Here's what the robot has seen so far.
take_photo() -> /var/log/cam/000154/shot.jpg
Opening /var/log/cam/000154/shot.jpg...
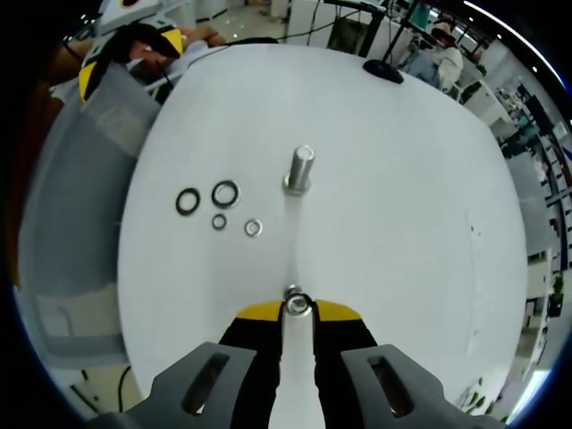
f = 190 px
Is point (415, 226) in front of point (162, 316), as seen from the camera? No.
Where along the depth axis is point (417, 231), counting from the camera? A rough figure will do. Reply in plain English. It's 0.22 metres away.
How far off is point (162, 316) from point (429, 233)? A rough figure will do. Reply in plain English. It comes to 0.37 metres.
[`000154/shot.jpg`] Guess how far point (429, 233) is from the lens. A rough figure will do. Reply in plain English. About 0.23 metres from the camera.
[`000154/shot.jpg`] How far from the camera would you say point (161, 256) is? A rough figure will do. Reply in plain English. 0.18 metres.
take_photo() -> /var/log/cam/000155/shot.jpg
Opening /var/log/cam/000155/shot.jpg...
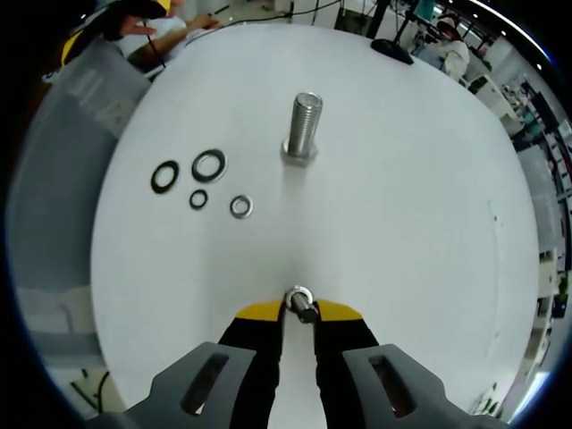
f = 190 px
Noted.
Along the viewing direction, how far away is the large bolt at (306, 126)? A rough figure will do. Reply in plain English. Roughly 0.12 metres.
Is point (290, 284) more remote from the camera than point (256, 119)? No.
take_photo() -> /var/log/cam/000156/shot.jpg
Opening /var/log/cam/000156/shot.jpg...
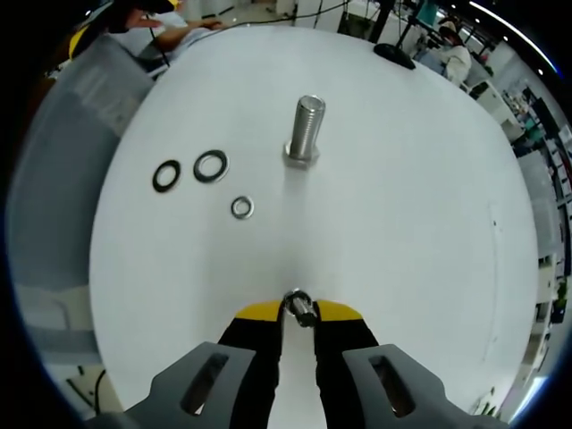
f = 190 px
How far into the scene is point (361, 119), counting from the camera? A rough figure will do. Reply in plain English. Around 0.19 metres.
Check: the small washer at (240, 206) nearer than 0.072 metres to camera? No.
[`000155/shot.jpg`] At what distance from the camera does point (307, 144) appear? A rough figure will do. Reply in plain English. About 0.14 metres from the camera.
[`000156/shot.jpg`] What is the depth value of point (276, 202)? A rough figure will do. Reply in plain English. Maybe 0.15 metres.
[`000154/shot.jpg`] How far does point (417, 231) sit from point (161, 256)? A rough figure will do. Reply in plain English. My estimate is 0.33 metres.
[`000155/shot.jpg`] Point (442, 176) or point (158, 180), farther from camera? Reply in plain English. Point (442, 176) is farther.
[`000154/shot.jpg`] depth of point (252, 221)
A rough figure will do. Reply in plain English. The depth is 0.20 metres.
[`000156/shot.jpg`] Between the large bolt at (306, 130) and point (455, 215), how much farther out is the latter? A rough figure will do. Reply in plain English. It's 0.05 metres farther away.
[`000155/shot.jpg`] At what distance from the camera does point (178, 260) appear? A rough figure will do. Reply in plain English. Depth: 0.13 metres.
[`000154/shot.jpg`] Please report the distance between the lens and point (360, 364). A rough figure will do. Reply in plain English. About 0.05 metres from the camera.
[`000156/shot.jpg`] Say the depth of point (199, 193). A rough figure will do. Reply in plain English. The camera is 0.15 metres from point (199, 193).
